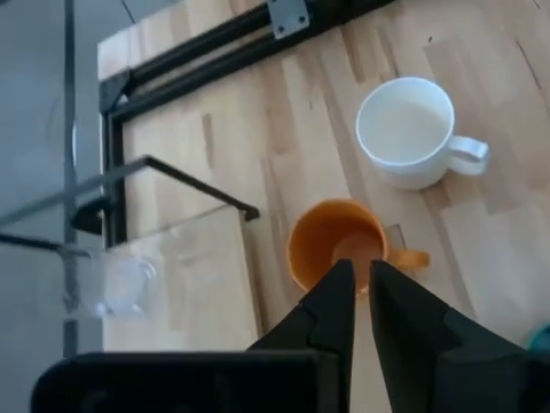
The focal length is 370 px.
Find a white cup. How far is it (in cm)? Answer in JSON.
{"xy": [411, 145], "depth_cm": 33.3}
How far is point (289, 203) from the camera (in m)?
0.444
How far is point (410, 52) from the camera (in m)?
0.444
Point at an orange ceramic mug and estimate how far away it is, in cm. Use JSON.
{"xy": [338, 233], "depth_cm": 37.7}
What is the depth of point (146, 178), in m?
0.526
